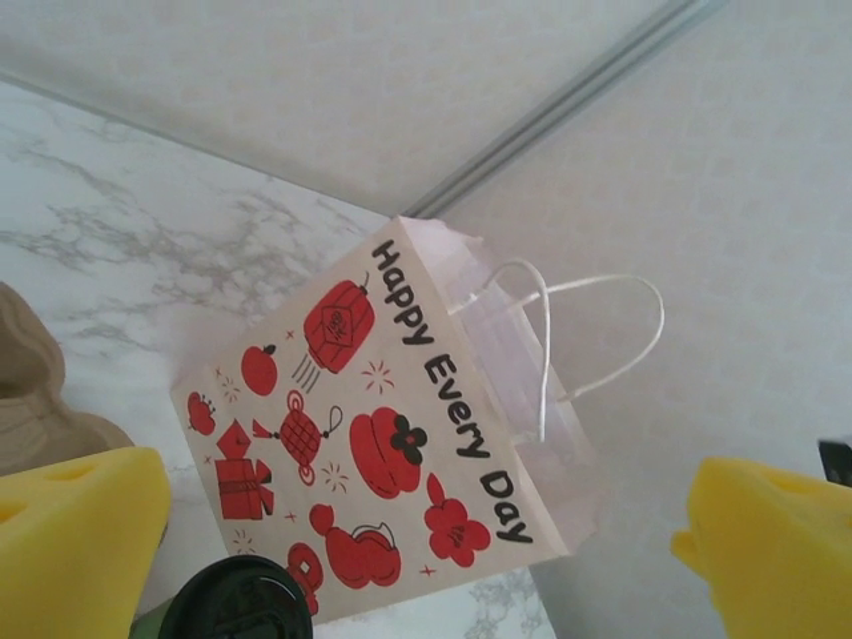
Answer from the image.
Prompt: Is it true that the brown pulp cup carrier is anywhere but the right half of the image?
Response: Yes.

Prompt: Which half of the photo would a careless crop have to discard to lose the brown pulp cup carrier, right or left?
Response: Left.

